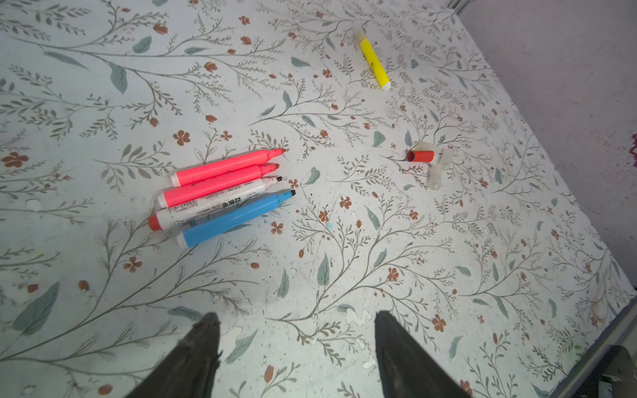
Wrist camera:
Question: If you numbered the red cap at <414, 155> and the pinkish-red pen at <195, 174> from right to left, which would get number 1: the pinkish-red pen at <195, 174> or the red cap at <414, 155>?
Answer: the red cap

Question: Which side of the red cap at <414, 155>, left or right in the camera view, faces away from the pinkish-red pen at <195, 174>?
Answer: right

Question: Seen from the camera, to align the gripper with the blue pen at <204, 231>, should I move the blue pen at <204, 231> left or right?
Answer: right

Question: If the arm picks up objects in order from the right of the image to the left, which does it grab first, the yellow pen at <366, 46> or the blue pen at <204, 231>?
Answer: the yellow pen

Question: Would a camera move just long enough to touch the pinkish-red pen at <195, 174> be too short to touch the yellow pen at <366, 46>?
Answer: yes

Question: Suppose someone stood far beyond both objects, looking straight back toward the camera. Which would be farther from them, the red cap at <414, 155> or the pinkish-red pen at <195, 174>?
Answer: the pinkish-red pen

